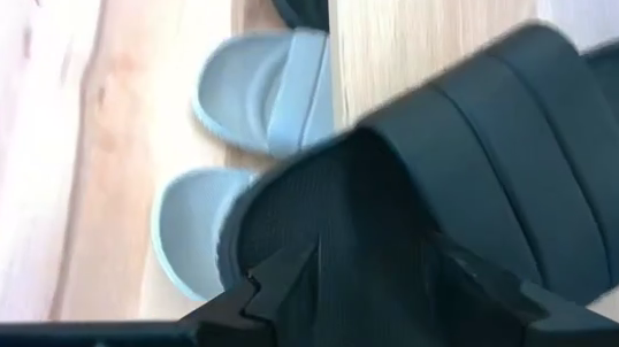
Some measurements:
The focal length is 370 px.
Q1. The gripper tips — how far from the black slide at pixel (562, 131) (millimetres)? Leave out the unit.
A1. 68

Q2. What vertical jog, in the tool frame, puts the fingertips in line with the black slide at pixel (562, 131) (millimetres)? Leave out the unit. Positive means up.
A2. 31

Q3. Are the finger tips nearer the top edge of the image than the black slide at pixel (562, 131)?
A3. no

